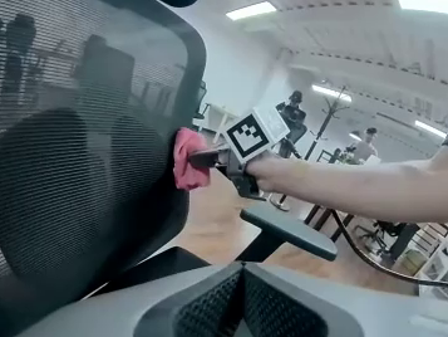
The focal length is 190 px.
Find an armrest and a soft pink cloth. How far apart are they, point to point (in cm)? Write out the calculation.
Armrest: pixel (277, 226), depth ≈ 40.4 cm
Soft pink cloth: pixel (191, 141), depth ≈ 37.5 cm
Difference in the image plane ≈ 25.7 cm
Depth difference = 40.4 − 37.5 = 2.9 cm
Straight-line distance = √(difference in the image plane² + depth difference²) = √(25.7² + 2.9²) = 25.9 cm
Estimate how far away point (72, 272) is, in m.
0.190
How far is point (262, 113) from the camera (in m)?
0.278
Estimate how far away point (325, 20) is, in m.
2.133
